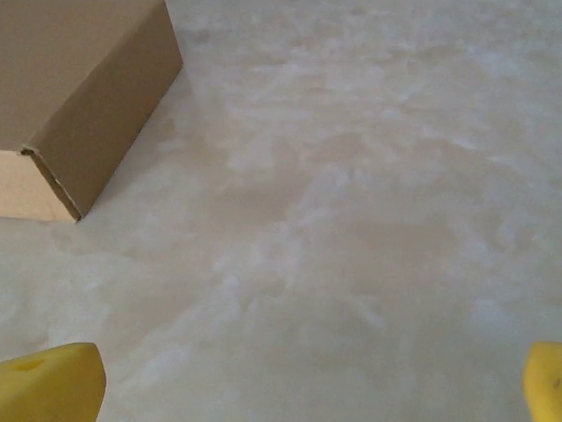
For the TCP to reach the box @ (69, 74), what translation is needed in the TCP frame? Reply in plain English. 133 mm left, 35 mm up and 171 mm forward, relative to the hand.
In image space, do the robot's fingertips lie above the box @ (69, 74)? No.
